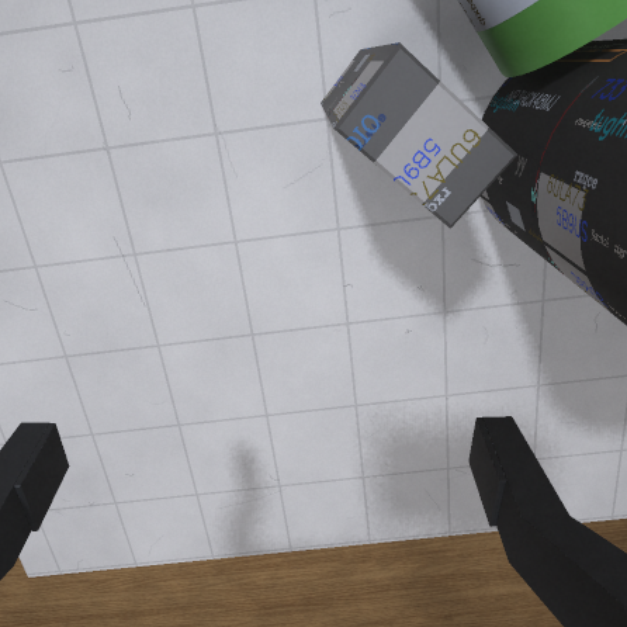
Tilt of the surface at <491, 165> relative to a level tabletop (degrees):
0°
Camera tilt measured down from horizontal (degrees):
67°
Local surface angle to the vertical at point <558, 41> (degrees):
42°
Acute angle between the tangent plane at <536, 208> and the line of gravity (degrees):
0°
